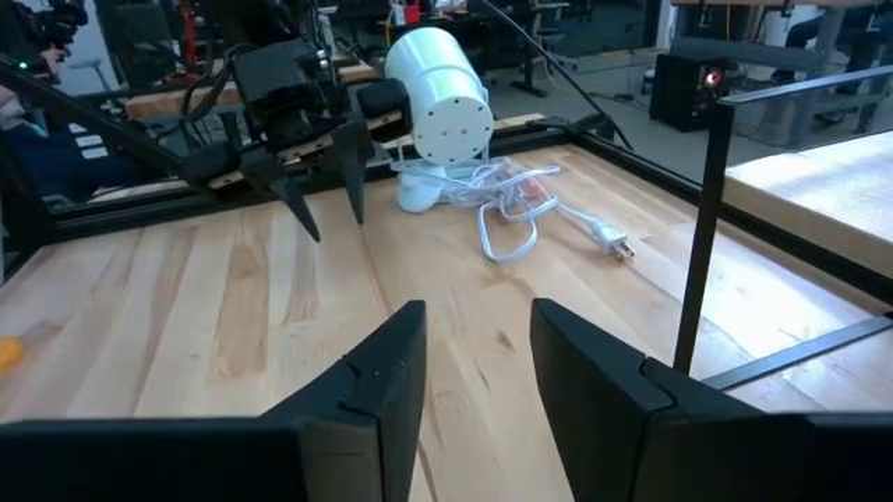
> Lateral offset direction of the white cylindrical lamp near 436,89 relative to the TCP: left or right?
Left, judging by the image.
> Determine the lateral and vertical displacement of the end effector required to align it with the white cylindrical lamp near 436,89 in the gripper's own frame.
It's 1.9 cm left and 4.2 cm up in the gripper's frame.
